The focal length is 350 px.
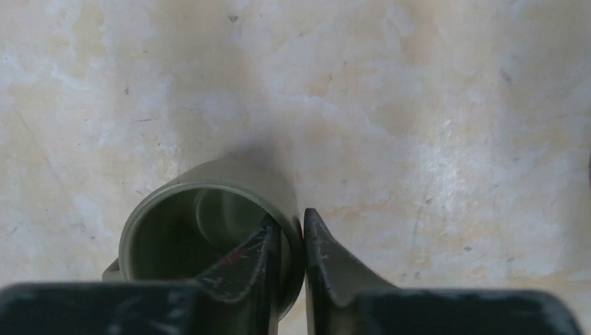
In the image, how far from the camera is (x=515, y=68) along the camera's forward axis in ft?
0.513

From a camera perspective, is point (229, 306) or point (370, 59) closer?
point (229, 306)

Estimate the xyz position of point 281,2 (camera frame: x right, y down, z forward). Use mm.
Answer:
(-6, -76, 160)

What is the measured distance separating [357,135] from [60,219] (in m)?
0.162

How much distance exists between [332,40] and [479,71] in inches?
2.74

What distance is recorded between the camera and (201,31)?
0.541 feet

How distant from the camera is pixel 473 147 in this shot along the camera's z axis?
163 mm

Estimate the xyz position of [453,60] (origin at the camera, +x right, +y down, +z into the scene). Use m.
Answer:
(0.073, -0.049, 0.158)

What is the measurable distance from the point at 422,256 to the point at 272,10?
0.459 feet

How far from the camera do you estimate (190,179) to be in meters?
0.123

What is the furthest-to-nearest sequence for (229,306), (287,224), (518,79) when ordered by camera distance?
(518,79) → (287,224) → (229,306)

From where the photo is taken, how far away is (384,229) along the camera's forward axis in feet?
0.569

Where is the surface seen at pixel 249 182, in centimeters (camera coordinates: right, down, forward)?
(-1.7, 0.6, 13.1)

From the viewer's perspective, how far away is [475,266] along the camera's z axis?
0.567 feet

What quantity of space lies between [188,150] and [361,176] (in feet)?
0.286

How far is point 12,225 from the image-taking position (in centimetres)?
18.9

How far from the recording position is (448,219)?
0.170 m

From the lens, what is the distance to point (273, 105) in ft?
0.551

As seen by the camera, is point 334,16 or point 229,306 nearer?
point 229,306

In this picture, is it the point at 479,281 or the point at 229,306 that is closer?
the point at 229,306

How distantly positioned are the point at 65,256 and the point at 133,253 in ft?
0.305

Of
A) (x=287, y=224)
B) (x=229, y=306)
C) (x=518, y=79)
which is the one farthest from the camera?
(x=518, y=79)

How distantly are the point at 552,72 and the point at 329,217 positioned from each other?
124mm
